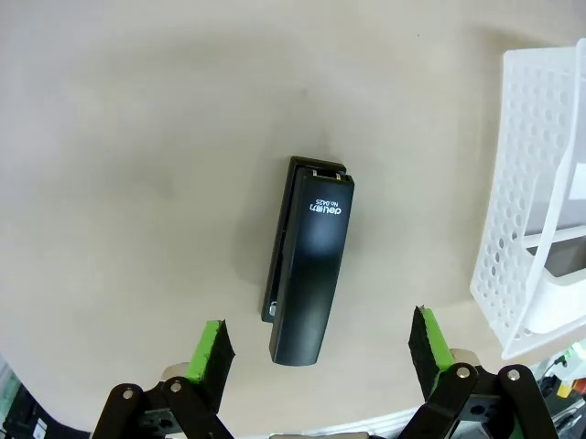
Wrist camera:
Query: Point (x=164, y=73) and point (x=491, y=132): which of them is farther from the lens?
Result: Point (x=491, y=132)
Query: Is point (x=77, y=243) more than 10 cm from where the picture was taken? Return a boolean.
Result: True
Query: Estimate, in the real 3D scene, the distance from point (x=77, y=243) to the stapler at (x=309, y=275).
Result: 15.9 cm
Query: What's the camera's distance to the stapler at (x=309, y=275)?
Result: 17.4 cm
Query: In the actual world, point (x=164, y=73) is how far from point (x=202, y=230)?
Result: 9.8 cm
